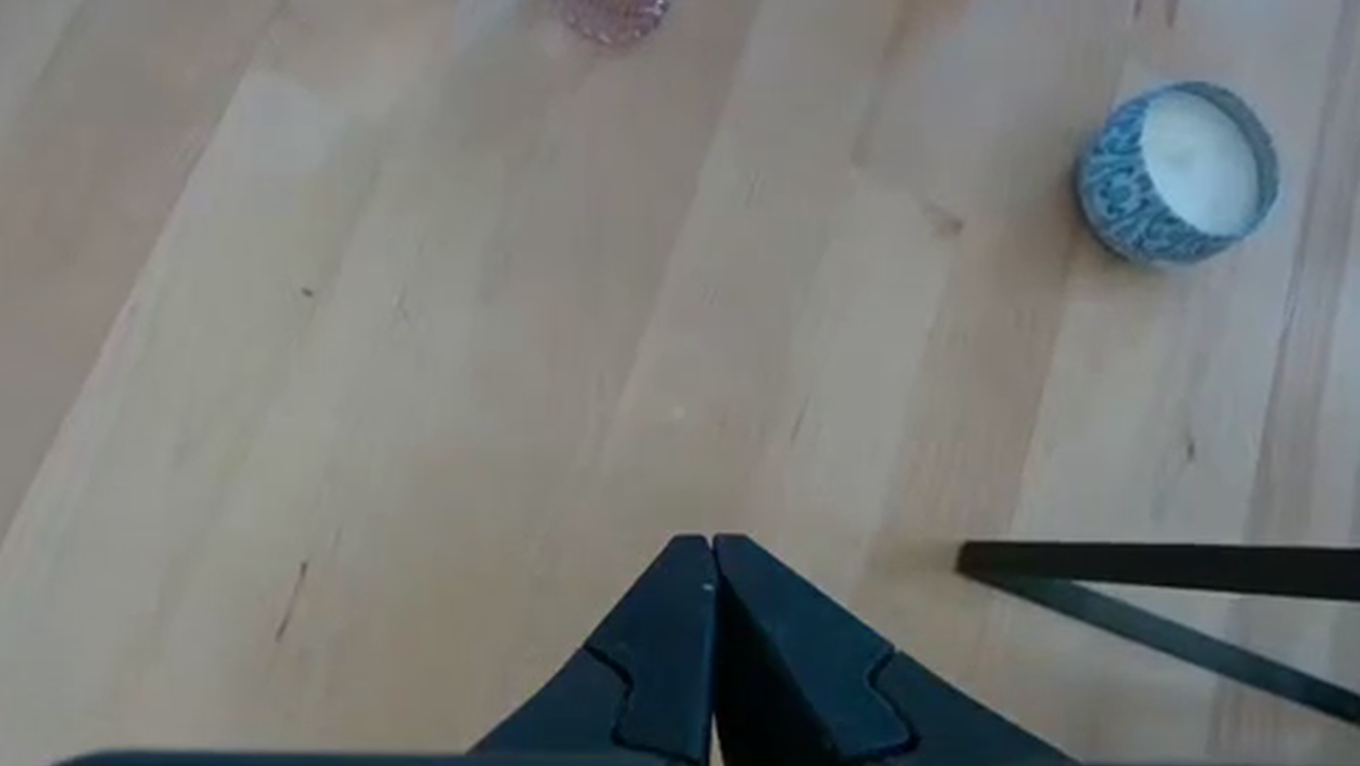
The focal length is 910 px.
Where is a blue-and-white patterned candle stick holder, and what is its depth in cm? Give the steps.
Pixel: (1181, 158)
Opposite edges: (1088, 220), (1266, 131)
Span in pixels = sqrt((1266 - 1088)^2 + (220 - 131)^2) = 199 px
Real span: about 7.0 cm
Distance from the camera = focal length * real span / span in pixels = 910 * 7.0 / 199 = 32.0 cm
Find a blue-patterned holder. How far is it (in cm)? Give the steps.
Pixel: (1137, 225)
Opposite edges: (1088, 220), (1266, 131)
Span in pixels = sqrt((1266 - 1088)^2 + (220 - 131)^2) = 199 px
Real span: about 7.0 cm
Distance from the camera = focal length * real span / span in pixels = 910 * 7.0 / 199 = 32.0 cm
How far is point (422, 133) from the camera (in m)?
0.28
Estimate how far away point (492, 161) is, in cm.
28.4
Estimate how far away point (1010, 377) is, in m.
0.32
